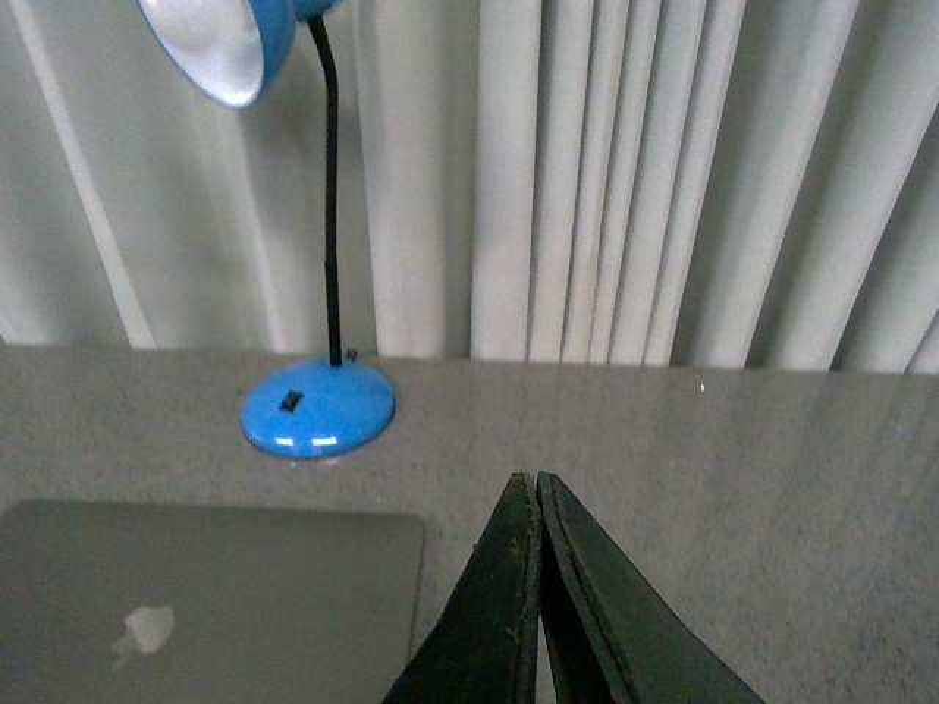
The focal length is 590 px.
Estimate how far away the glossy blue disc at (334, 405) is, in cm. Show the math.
Physical span ≈ 13.5 cm
Edges: (242, 421), (393, 395)
Span in pixels = √((393 − 242)² + (421 − 395)²) = 153 px
Distance = focal length × physical span / span in pixels = 590 × 13.5 / 153 = 52.1 cm
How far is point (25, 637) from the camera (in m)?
0.342
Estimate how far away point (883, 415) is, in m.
0.550
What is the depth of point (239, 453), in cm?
49.4
